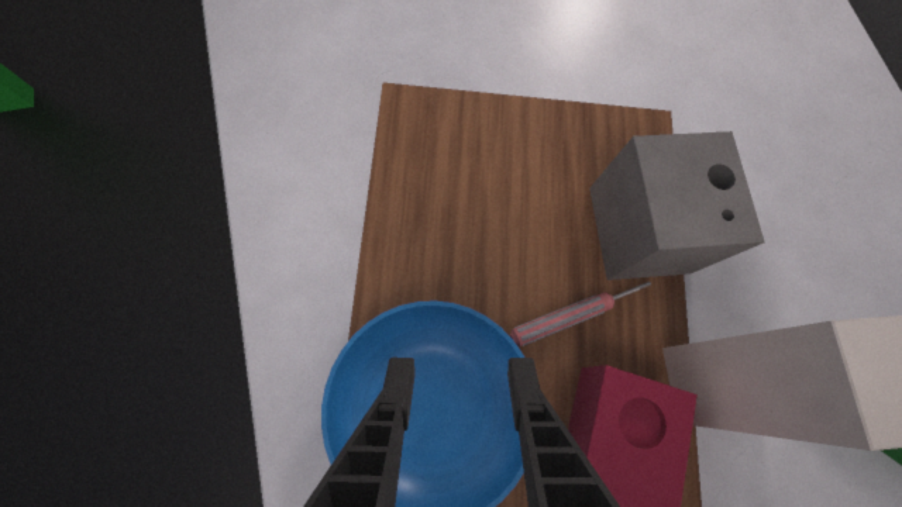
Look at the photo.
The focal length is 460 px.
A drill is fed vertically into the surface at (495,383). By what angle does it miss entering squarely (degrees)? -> 34
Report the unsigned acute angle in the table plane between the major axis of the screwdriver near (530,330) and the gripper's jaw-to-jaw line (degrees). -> 22
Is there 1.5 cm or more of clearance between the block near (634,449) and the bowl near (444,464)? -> yep
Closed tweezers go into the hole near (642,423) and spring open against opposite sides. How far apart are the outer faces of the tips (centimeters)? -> 2.8
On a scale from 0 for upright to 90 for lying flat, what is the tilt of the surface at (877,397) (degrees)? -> 90
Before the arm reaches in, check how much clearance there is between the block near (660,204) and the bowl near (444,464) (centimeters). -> 9.1
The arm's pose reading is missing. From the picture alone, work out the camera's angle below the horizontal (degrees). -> 73
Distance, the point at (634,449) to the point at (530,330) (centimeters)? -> 9.3
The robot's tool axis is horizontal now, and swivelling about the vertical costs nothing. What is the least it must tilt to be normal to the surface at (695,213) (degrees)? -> 90
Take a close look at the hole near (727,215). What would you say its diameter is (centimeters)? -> 0.8
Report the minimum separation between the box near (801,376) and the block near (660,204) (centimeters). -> 5.2
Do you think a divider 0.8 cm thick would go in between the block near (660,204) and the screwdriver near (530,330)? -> nope
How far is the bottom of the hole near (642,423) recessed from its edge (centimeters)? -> 0.7
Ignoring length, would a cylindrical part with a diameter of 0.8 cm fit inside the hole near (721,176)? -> yep
